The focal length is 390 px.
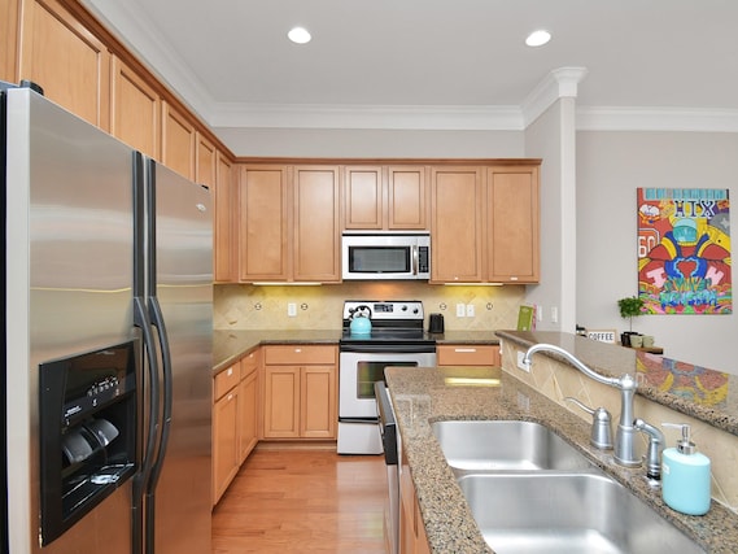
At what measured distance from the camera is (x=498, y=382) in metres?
1.71

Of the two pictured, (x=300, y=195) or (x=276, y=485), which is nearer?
(x=276, y=485)

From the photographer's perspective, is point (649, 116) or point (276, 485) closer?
point (276, 485)

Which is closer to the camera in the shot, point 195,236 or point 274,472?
point 195,236

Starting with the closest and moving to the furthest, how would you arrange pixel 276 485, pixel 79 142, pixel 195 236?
pixel 79 142
pixel 195 236
pixel 276 485

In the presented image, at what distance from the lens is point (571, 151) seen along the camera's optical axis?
9.89ft

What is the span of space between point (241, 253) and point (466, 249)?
193 cm

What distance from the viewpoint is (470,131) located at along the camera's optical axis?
3.66 m

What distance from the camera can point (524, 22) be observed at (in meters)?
2.40

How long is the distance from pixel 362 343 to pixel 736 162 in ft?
12.5

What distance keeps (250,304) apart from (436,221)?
1860 millimetres

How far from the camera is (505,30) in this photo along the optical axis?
2471mm

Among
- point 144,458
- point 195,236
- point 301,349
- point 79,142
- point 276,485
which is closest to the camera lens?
point 79,142

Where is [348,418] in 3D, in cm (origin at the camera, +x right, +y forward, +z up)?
(-17, 310, -112)

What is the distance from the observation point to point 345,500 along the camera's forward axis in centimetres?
245

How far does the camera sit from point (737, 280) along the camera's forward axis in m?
3.61

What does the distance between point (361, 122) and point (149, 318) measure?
9.66 ft

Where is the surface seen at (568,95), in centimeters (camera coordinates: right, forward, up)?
(151, 300, 138)

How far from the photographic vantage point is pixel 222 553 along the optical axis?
197 cm

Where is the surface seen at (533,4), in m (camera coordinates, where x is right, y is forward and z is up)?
(0.94, 2.25, 1.55)

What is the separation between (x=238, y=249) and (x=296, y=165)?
34.6 inches

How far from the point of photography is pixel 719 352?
11.9 feet

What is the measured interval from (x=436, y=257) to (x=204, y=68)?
2.32 metres
